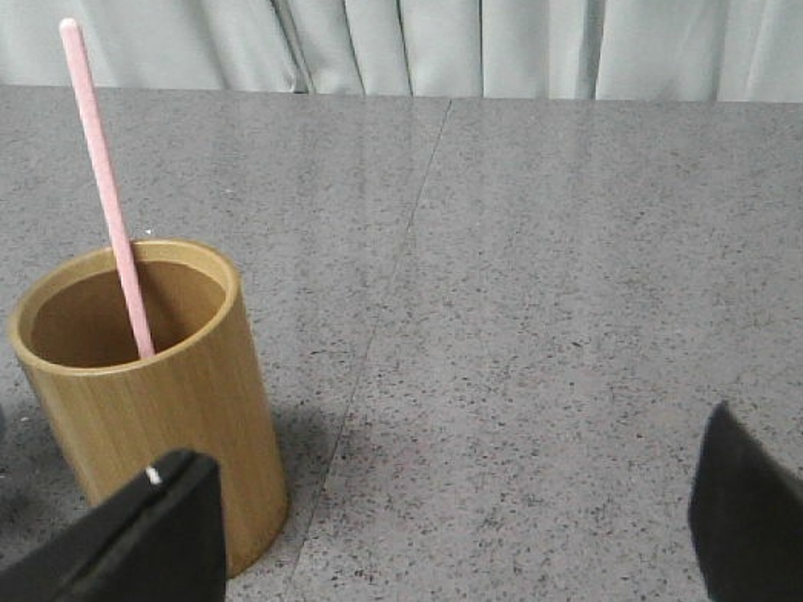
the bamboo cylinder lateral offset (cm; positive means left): 11
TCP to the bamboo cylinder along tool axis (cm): 13
